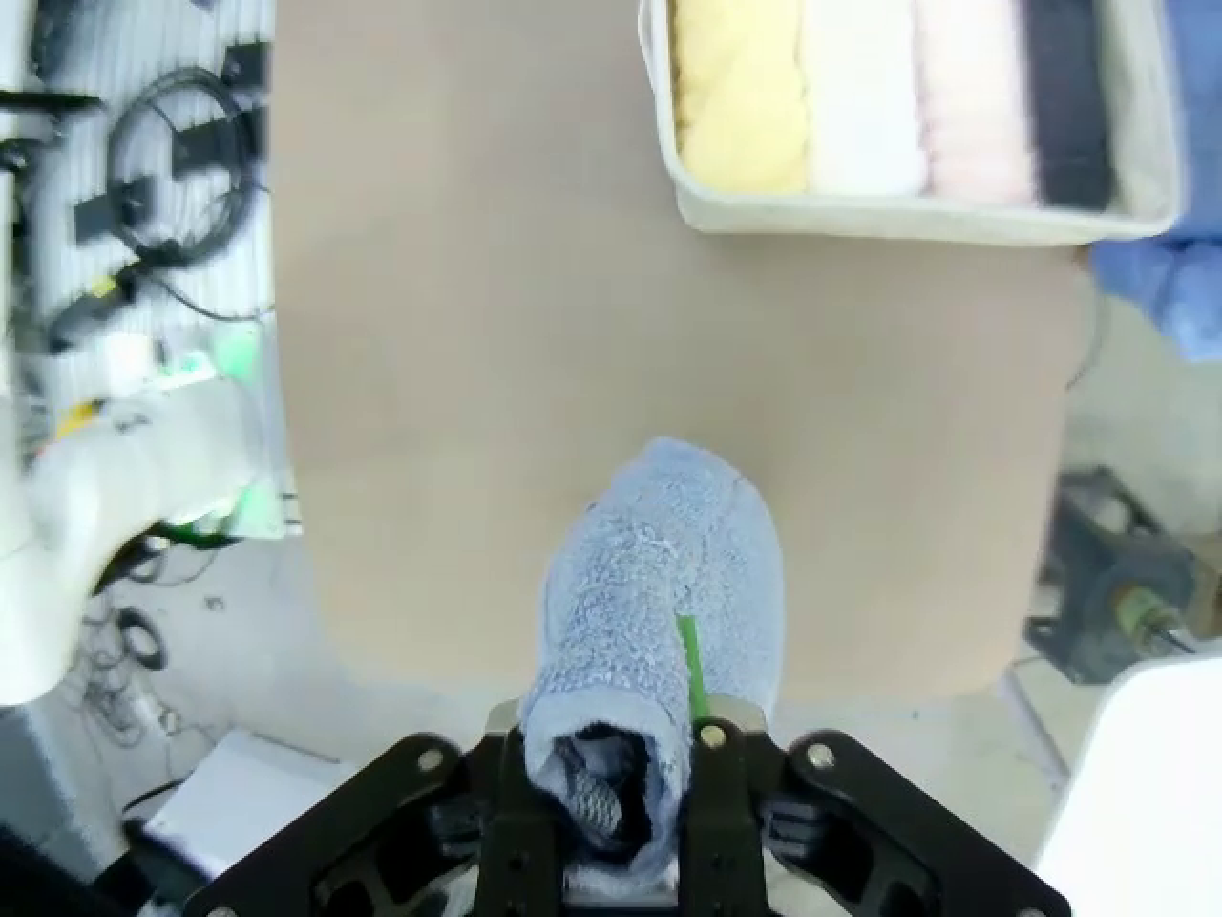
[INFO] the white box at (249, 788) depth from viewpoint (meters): 1.65
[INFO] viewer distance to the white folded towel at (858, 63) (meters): 0.32
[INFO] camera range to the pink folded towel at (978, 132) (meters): 0.31
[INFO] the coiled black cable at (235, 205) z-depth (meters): 0.60
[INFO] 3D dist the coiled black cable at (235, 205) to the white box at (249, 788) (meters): 1.70
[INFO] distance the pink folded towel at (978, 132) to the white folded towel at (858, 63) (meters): 0.08
